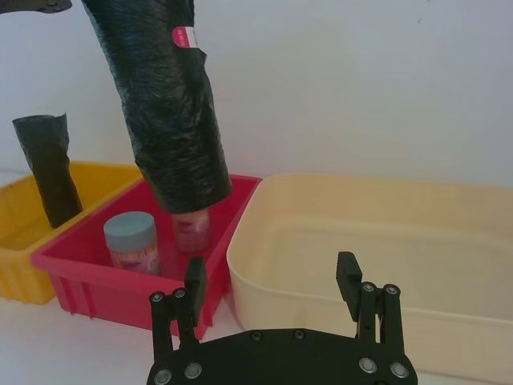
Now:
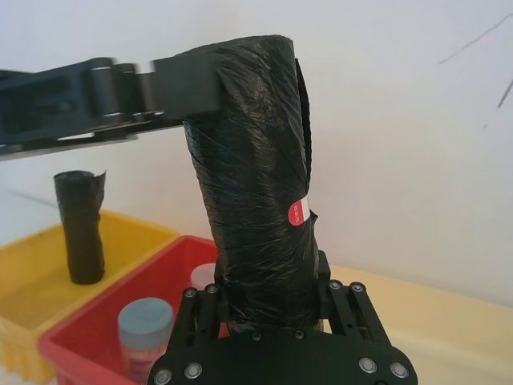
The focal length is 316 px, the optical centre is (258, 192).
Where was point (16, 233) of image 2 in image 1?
out of view
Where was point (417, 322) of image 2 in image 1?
[378, 210]
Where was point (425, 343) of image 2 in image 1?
[387, 226]
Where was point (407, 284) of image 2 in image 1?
[367, 179]
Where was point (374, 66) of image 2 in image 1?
out of view
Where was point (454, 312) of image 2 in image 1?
[408, 195]
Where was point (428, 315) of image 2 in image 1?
[387, 202]
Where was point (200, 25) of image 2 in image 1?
out of view
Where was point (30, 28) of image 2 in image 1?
out of view
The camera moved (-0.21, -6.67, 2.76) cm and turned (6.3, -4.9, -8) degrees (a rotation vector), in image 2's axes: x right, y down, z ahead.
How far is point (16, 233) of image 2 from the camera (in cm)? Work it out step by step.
Same point in image 1: out of view, so can't triangulate
Depth ≈ 59.7 cm
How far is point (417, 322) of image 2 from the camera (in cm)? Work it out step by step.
Same point in image 1: (378, 210)
Lens distortion: small
With the camera's turn undone = (378, 210) rotated by (-6.3, 4.9, 8) degrees = (406, 266)
Parallax in y = 266 − 322 = -56 px
Pixels from centre = 266 − 192 = 74 px
Depth = (focal length × move down − pixels from centre × move ahead) / parallax = (316 × (-6.67) − 74 × 2.76) / (-56) = (-2107.72 − 204.24) / (-56) = -2311.96 / (-56) = 41.3 cm
